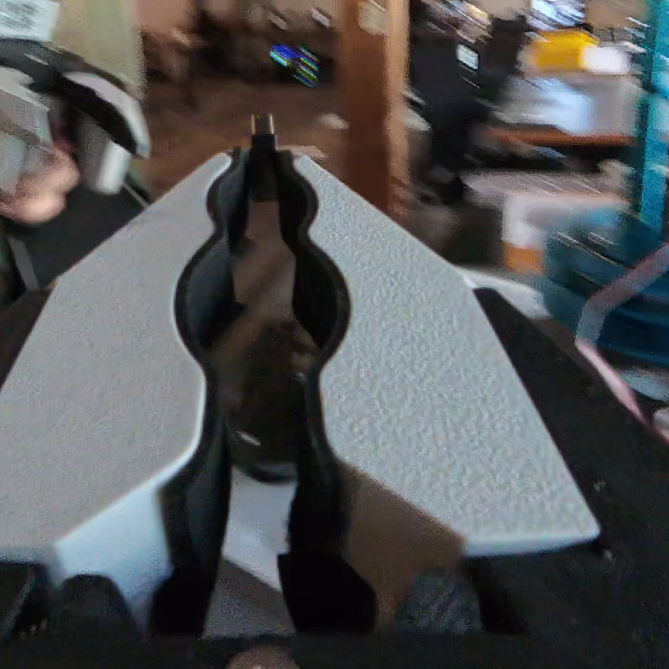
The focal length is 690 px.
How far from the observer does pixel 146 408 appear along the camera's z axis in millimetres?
79

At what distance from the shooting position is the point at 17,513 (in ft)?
0.224

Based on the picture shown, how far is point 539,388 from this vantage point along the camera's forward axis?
85 mm

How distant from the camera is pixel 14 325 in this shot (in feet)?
0.285

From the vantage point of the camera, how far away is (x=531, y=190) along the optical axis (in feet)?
5.962

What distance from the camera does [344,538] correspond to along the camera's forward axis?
7.9 centimetres

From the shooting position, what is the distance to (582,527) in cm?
7.2
